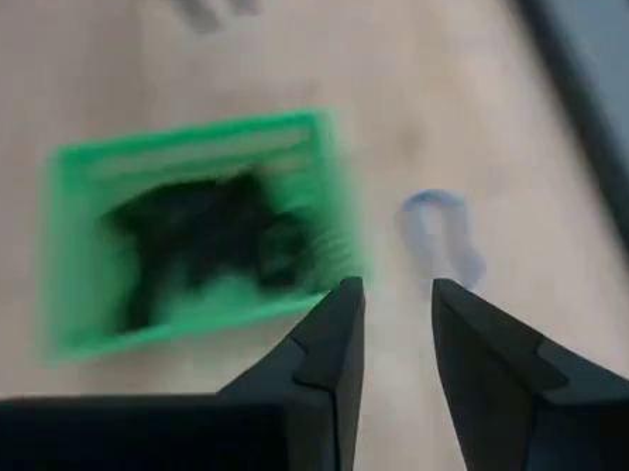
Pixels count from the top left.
From the end effector fingertips to the green basket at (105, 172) it is twenty-three centimetres.
